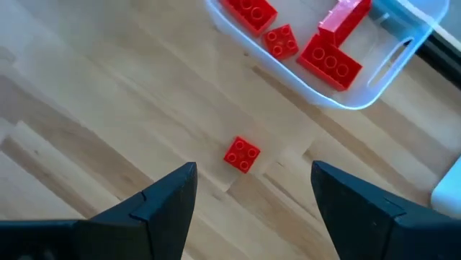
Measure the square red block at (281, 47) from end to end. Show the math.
Actual size ≈ 3.4 cm
Edge pixels: (274, 29), (286, 58)
Size in pixels = √((286 - 274)² + (58 - 29)²) = 31 px
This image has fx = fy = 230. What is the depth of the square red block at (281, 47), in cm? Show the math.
Depth = focal length × actual size / size in pixels = 230 × 3.4 / 31 = 25.2 cm
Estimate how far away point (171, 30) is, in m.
0.276
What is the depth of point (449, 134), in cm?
28.3
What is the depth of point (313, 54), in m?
0.253
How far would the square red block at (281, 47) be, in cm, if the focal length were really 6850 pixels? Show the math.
Depth = focal length × actual size / size in pixels = 6850 × 3.4 / 31 = 751.3 cm
